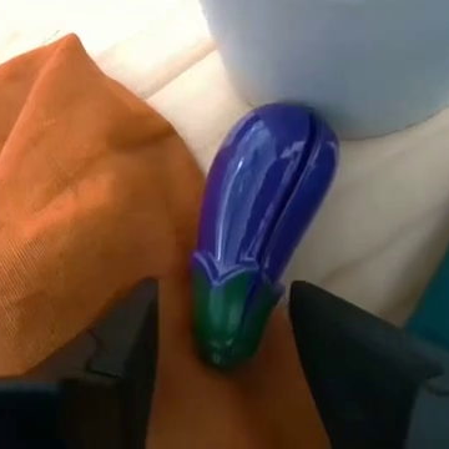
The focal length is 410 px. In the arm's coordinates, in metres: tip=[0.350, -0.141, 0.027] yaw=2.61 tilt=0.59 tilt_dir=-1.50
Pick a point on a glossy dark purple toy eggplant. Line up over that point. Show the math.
Glossy dark purple toy eggplant: at (273, 167)
Going straight down, the gripper lands at: (222, 297)
Gap right in the image ≈ 0.016 m
Gap up in the image ≈ 0.032 m
Image right, in the arm's axes = (cos(yaw), sin(yaw)) = (cos(2.61), sin(2.61)) = (-0.862, 0.507)
Image up, in the arm's axes = (-sin(yaw), cos(yaw)) = (-0.507, -0.862)
Move = gap right * image right + gap up * image up = 0.016 * (-0.862, 0.507) + 0.032 * (-0.507, -0.862) = (-0.030, -0.019) m
Target = tip + move = (0.350, -0.141) + (-0.030, -0.019) = (0.320, -0.160) m
Length of the move = sqrt((-0.030)^2 + (-0.019)^2) = 0.036 m
Lined up before the move (within 0.02 m)? 0.036 >= 0.02, so no
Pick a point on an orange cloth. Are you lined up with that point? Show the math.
Orange cloth: at (59, 168)
Going straight down, the gripper lands at: (222, 297)
Gap right in the image ≈ -0.043 m
Gap up in the image ≈ 0.035 m
Image right, in the arm's axes = (cos(yaw), sin(yaw)) = (cos(2.61), sin(2.61)) = (-0.862, 0.507)
Image up, in the arm's axes = (-sin(yaw), cos(yaw)) = (-0.507, -0.862)
Move = gap right * image right + gap up * image up = -0.043 * (-0.862, 0.507) + 0.035 * (-0.507, -0.862) = (0.019, -0.052) m
Target = tip + move = (0.350, -0.141) + (0.019, -0.052) = (0.369, -0.193) m
Length of the move = sqrt(0.019^2 + (-0.052)^2) = 0.055 m
Lined up (within 0.02 m)? 0.055 >= 0.02, so no
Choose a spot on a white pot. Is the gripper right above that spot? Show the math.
White pot: at (376, 60)
Going straight down, the gripper lands at: (222, 297)
Gap right in the image ≈ 0.039 m
Gap up in the image ≈ 0.054 m
Image right, in the arm's axes = (cos(yaw), sin(yaw)) = (cos(2.61), sin(2.61)) = (-0.862, 0.507)
Image up, in the arm's axes = (-sin(yaw), cos(yaw)) = (-0.507, -0.862)
Move = gap right * image right + gap up * image up = 0.039 * (-0.862, 0.507) + 0.054 * (-0.507, -0.862) = (-0.061, -0.027) m
Target = tip + move = (0.350, -0.141) + (-0.061, -0.027) = (0.289, -0.168) m
Length of the move = sqrt((-0.061)^2 + (-0.027)^2) = 0.067 m
Lined up (within 0.02 m)? 0.067 >= 0.02, so no
